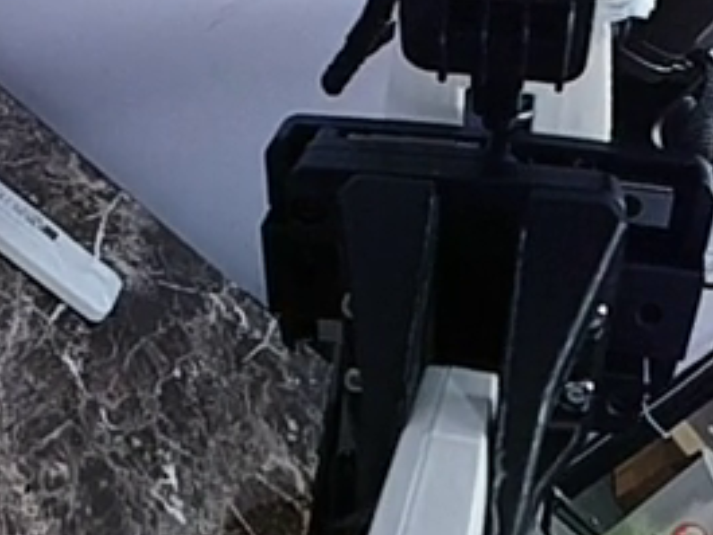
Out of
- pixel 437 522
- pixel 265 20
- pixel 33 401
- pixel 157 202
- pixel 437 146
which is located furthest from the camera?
pixel 157 202

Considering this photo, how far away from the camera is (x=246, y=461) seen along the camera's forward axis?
2.016 feet

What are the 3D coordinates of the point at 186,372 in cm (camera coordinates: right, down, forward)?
(-11.8, 7.2, 63.4)

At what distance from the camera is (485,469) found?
14.5cm

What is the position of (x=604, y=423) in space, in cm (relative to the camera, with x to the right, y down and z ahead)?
(5.9, 3.6, 21.1)

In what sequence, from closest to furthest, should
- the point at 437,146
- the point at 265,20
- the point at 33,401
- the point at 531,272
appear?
the point at 531,272, the point at 437,146, the point at 33,401, the point at 265,20

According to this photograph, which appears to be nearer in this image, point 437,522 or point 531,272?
point 437,522

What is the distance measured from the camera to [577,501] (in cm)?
94.0

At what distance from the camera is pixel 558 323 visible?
0.17 m

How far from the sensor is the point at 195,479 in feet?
1.83

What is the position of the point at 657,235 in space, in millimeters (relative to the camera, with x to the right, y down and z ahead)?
(68, -8, 202)

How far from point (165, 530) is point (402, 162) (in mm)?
376

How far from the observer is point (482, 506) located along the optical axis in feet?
0.45

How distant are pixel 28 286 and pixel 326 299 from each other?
395mm

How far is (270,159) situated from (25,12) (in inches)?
25.28

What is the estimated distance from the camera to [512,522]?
144 millimetres

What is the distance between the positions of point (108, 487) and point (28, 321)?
0.12 metres

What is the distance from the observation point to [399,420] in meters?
0.16

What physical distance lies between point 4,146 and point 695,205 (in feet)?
1.87

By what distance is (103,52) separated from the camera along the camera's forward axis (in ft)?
2.52

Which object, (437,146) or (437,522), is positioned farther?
(437,146)

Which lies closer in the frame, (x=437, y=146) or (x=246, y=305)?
(x=437, y=146)

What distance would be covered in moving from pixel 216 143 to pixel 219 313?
16.5cm
